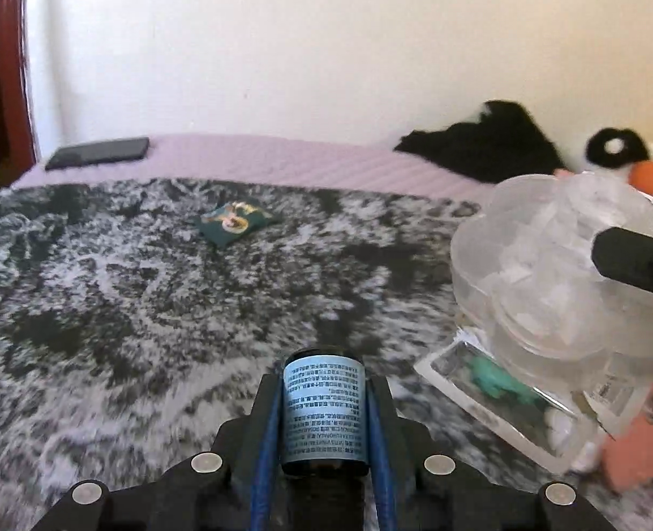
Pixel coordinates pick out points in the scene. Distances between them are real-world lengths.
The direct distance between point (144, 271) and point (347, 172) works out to 14 in.
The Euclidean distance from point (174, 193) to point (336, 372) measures 16 in.
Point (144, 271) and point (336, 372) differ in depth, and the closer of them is point (336, 372).
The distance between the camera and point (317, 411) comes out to 4 in.
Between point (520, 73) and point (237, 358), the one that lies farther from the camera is point (520, 73).
